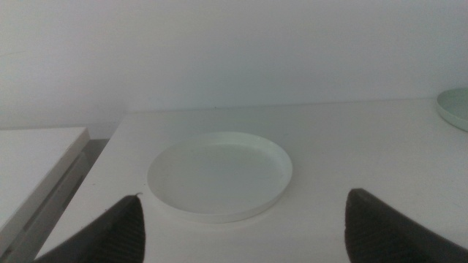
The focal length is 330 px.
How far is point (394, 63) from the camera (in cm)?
59.6
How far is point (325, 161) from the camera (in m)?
0.457
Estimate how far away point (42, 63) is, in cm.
58.2
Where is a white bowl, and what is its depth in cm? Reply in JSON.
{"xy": [220, 174], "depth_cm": 43.5}
